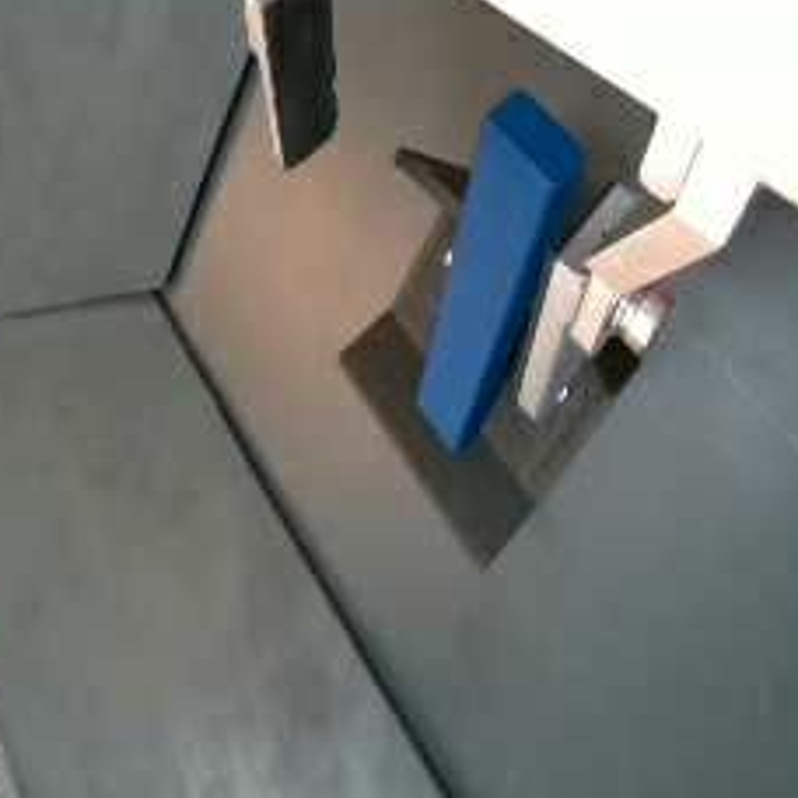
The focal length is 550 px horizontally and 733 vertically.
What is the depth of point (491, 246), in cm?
20.5
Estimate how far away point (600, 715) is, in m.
0.287
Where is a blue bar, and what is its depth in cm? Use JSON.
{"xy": [526, 169], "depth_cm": 17.7}
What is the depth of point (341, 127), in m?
0.347
